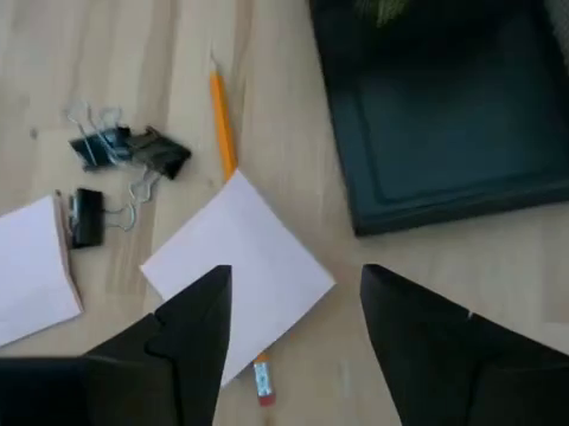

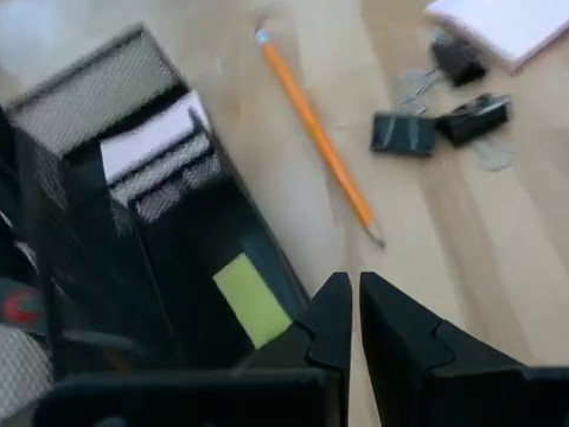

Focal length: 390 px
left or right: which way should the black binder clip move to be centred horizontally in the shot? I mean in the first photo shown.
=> right
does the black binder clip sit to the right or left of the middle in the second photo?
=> right
